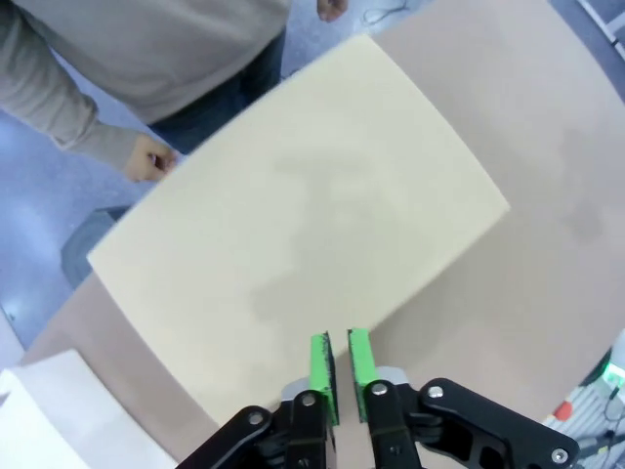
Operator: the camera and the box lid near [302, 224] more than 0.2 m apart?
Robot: yes
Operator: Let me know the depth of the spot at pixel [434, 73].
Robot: about 0.404 m
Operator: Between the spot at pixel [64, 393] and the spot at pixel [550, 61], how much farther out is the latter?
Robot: about 0.072 m
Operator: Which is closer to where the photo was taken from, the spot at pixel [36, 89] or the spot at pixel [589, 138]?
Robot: the spot at pixel [36, 89]
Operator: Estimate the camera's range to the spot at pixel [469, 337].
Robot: about 0.411 m
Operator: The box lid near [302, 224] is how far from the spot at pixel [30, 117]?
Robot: about 0.368 m
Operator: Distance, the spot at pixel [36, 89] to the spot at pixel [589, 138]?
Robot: about 0.746 m
